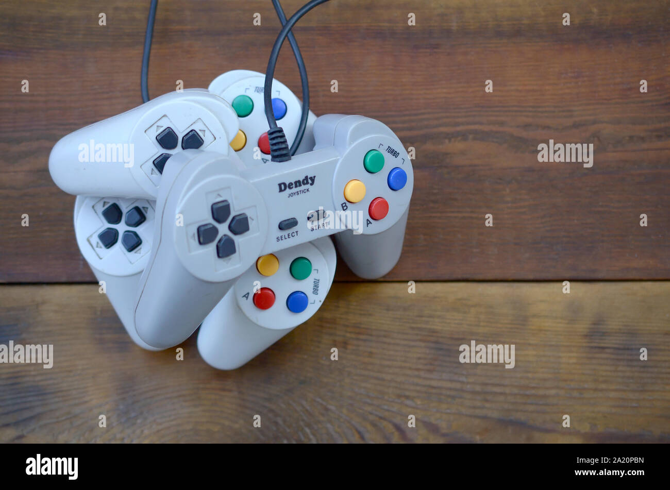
Determine the physical width of the controller grip handle seen at x=173, y=301. In metres, please.
0.043
What depth does the camera see the controller grip handle seen at x=173, y=301 at (metres)?
0.455
